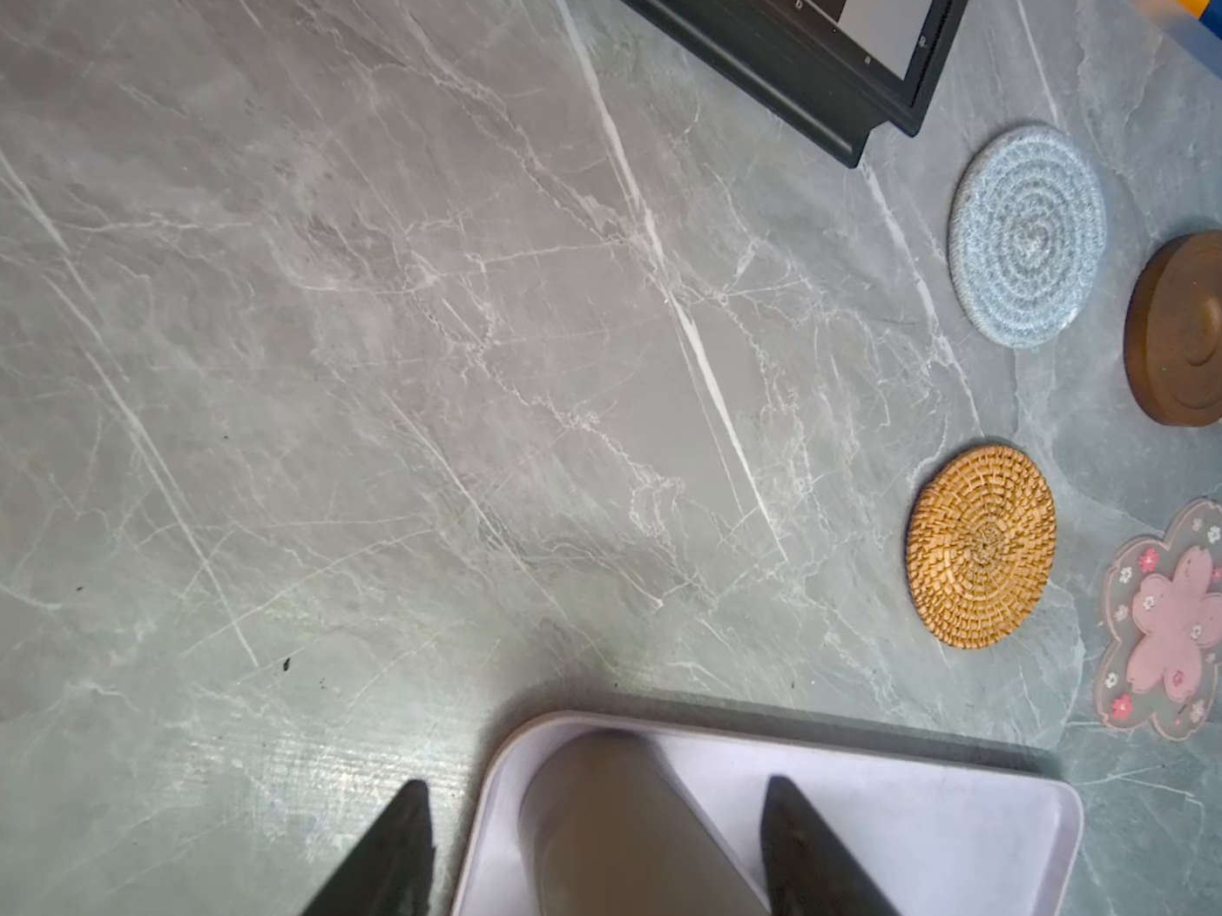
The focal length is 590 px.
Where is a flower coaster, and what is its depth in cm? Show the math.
Position in the image: (1179, 600)
Edges: (1166, 738), (1187, 506)
Apparent size = sqrt((1187 - 1166)^2 + (738 - 506)^2) = 233 px
Real size: about 14.9 cm
Distance = focal length * real size / apparent size = 590 * 14.9 / 233 = 37.7 cm
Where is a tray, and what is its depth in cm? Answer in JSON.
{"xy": [959, 835], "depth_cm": 34.9}
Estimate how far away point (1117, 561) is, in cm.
36.6
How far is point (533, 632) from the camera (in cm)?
25.9
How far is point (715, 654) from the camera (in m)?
0.288
